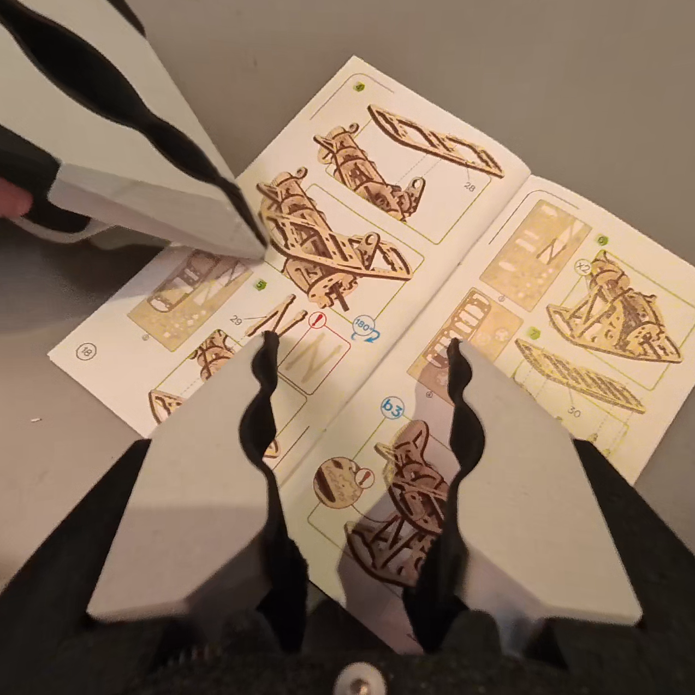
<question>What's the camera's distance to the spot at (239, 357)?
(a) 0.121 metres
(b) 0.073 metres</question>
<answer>(a) 0.121 metres</answer>
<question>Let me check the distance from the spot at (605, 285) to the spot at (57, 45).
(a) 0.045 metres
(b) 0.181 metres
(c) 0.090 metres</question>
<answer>(b) 0.181 metres</answer>
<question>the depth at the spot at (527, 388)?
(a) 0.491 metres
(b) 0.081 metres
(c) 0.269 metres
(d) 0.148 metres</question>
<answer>(d) 0.148 metres</answer>
